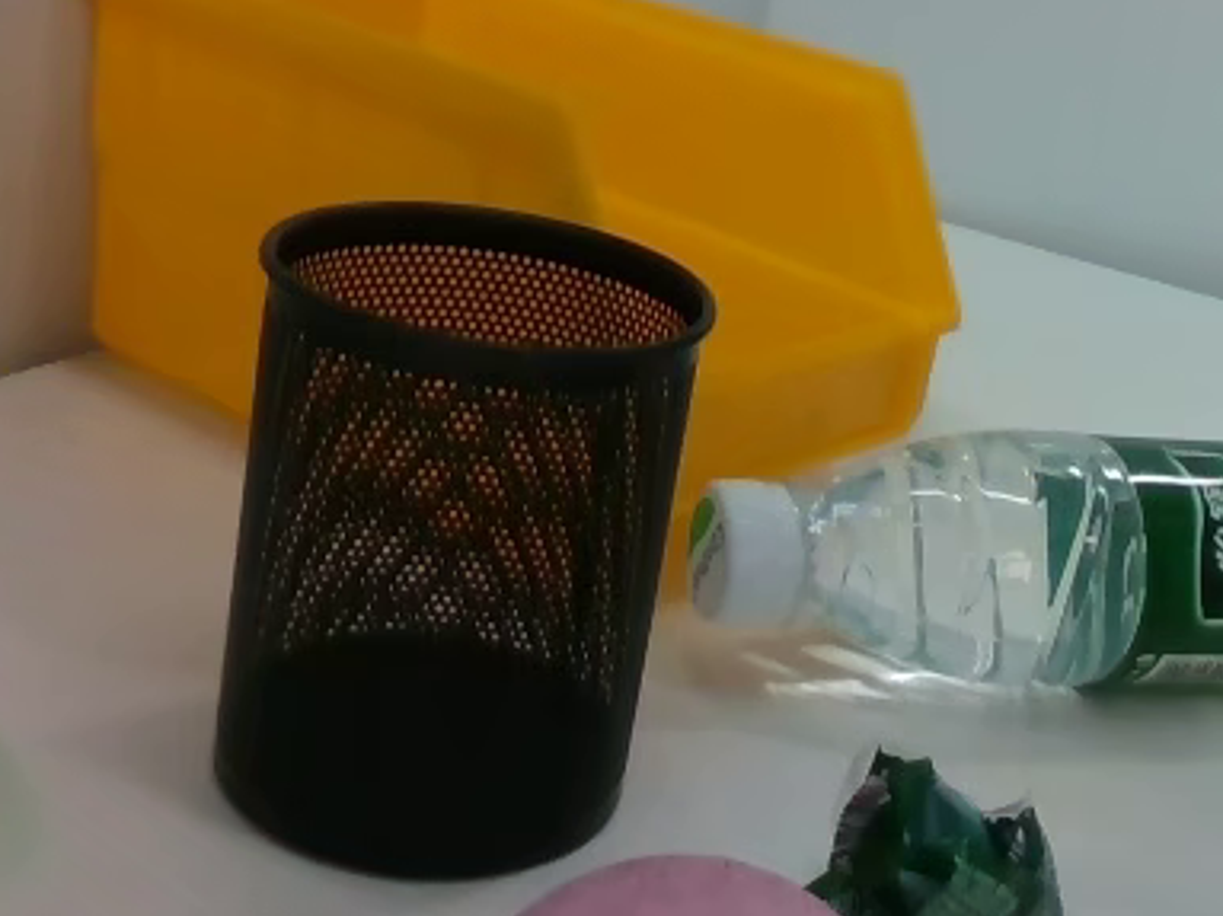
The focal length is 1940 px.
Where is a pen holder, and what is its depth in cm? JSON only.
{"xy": [477, 371], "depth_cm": 32.6}
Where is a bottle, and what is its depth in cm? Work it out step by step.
Pixel: (994, 560)
Edges: (1051, 683), (1059, 434)
Span in the image = √((1059 - 1051)² + (683 - 434)²) = 249 px
Actual span ≈ 5.8 cm
Depth = focal length × actual span / span in the image = 1940 × 5.8 / 249 = 45.2 cm
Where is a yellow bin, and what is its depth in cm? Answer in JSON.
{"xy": [285, 75], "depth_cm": 48.6}
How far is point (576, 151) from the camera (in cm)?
43.6
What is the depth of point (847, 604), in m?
0.438
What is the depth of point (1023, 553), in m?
0.444
